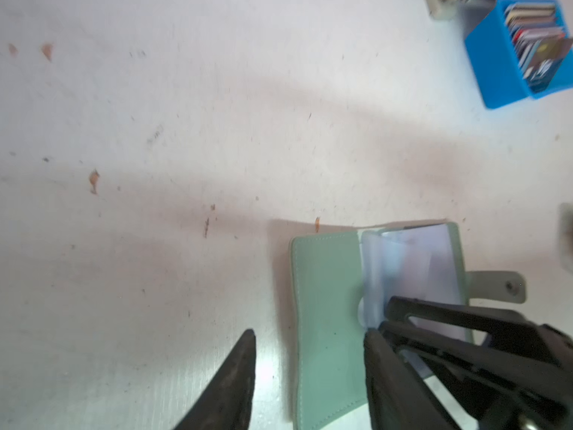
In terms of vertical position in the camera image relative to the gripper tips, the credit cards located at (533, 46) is further up.
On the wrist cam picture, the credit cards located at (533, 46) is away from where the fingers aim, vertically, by 4 inches up.
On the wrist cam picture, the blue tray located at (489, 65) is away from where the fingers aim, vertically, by 4 inches up.
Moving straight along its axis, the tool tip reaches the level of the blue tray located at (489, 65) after 8 inches.
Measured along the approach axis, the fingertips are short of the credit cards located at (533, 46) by 8 inches.
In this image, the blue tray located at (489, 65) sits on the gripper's right.
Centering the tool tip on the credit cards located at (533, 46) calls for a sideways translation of 8 inches to the right.
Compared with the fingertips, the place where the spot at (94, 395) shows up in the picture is lower.
